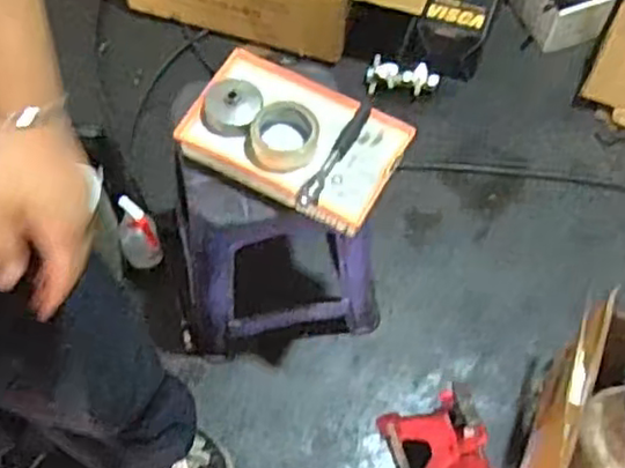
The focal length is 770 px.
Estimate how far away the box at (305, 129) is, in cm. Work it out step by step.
Endpoints: (200, 92), (387, 183)
Real size ≈ 31.3 cm
Size in the image = √((387 - 200)² + (183 - 92)²) = 208 px
Depth = focal length × real size / size in the image = 770 × 31.3 / 208 = 115.9 cm
